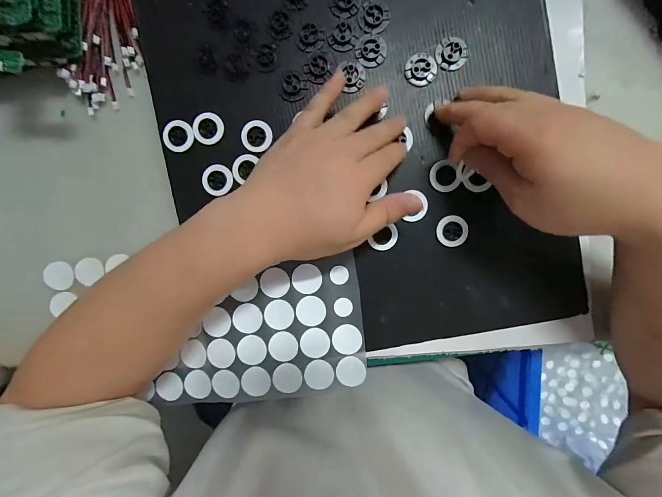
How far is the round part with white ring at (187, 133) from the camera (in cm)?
27.9
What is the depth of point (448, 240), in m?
0.274
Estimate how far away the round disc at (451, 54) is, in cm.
27.0
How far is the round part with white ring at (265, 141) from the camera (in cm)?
27.6
